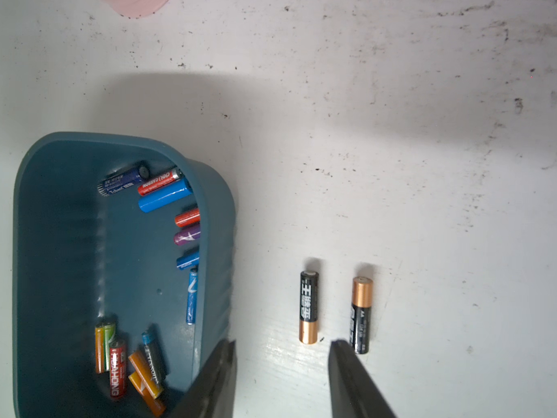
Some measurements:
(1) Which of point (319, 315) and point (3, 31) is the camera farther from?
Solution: point (3, 31)
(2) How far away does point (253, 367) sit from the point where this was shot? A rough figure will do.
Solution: 231 millimeters
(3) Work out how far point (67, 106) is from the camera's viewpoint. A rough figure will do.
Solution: 260 millimeters
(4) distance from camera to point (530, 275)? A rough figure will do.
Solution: 174 millimeters
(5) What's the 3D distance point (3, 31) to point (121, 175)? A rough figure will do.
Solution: 210 millimeters
